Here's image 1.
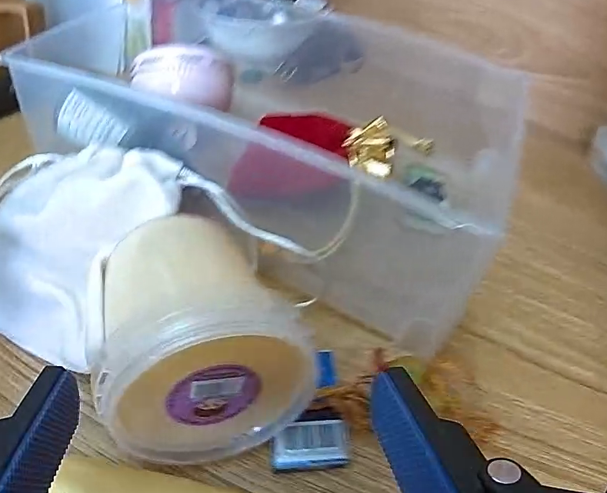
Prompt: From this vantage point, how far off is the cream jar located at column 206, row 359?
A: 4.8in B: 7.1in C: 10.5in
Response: A

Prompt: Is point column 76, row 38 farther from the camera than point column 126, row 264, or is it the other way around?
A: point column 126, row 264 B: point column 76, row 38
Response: B

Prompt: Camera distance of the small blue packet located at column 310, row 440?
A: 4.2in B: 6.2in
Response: B

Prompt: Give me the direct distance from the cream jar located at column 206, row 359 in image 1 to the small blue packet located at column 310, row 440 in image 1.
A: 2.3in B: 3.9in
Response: A

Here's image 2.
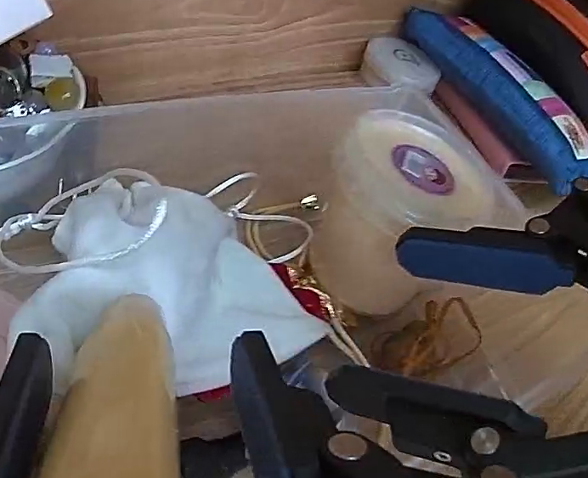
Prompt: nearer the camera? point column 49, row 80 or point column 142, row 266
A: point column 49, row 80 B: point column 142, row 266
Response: B

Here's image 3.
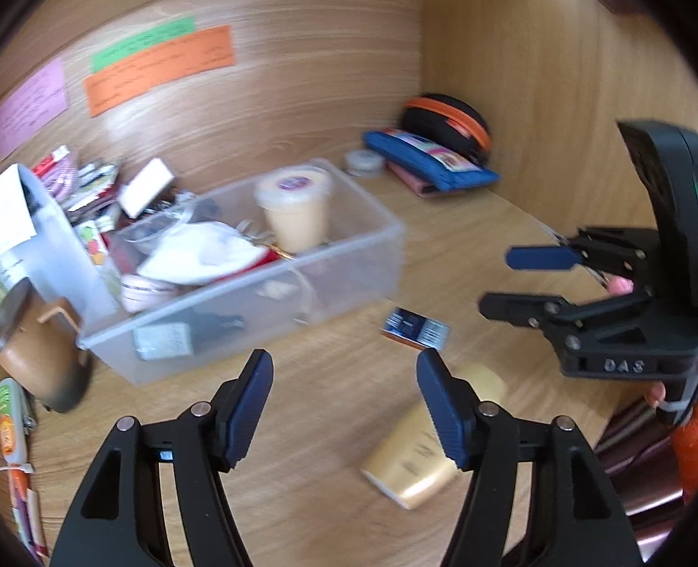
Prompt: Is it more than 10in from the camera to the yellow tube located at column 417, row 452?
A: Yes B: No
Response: B

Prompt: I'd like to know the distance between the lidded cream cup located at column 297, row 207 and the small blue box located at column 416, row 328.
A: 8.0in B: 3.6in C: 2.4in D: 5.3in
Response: D

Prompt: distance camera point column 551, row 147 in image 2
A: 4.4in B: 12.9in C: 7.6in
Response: B

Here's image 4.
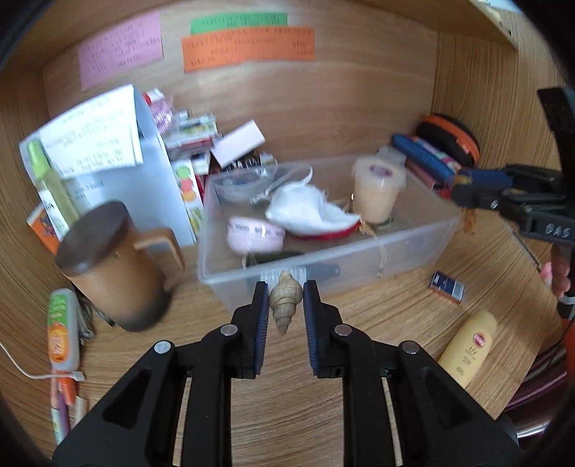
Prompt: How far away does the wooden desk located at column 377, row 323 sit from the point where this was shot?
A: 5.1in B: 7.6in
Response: B

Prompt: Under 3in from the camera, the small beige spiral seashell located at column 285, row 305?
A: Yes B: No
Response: B

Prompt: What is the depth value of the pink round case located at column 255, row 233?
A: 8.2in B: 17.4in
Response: A

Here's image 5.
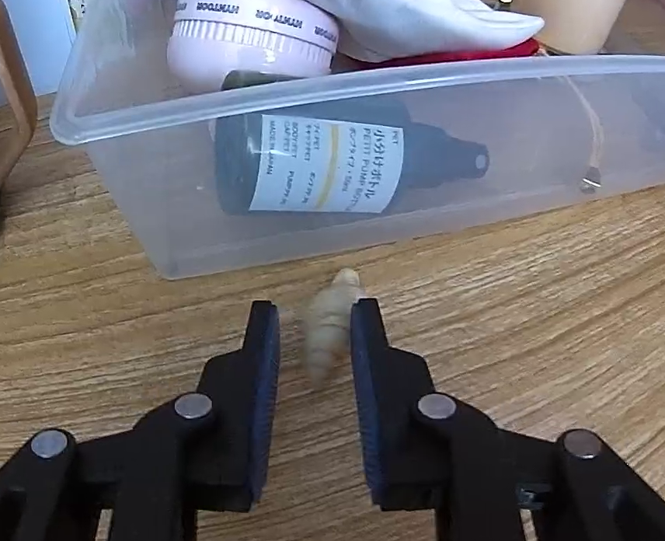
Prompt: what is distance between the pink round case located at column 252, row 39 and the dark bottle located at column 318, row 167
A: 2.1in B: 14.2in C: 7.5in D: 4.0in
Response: A

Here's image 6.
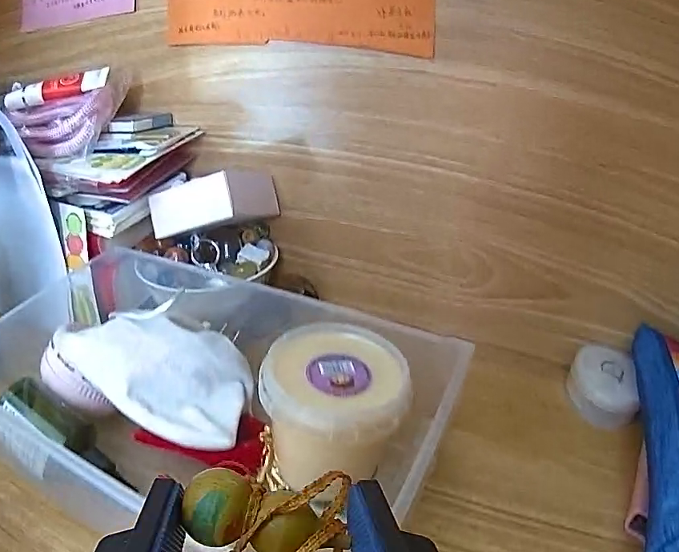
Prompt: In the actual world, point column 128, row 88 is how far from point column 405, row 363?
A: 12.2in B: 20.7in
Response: A

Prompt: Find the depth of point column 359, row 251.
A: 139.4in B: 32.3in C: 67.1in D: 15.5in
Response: D

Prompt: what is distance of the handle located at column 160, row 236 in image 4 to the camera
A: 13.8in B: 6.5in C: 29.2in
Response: B

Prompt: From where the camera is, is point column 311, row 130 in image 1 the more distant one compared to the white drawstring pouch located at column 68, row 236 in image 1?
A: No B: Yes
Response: B

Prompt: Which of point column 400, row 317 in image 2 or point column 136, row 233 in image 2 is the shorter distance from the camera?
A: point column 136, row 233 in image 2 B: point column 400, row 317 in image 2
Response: A

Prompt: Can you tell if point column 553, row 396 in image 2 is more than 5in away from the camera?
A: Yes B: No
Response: A

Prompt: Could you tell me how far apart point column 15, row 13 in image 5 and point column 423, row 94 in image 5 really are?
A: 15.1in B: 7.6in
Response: B

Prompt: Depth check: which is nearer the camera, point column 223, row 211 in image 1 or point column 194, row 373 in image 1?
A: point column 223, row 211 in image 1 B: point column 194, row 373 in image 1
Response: B

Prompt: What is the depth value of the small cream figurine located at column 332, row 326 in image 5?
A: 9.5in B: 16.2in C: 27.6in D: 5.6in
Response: D

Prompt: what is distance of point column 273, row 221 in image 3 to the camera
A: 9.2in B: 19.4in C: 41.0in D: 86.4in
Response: A

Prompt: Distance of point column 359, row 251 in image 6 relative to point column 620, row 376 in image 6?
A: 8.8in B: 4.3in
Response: A

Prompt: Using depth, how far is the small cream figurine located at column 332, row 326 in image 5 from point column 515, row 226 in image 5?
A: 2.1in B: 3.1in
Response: B

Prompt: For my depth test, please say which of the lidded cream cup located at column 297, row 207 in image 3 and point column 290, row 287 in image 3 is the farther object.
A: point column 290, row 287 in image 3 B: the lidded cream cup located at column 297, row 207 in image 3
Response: B

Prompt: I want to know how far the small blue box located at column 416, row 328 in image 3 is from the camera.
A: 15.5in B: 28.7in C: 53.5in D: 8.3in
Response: D

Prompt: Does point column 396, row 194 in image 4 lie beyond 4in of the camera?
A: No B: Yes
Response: B

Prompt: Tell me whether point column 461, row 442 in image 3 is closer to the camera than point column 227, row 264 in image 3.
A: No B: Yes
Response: B

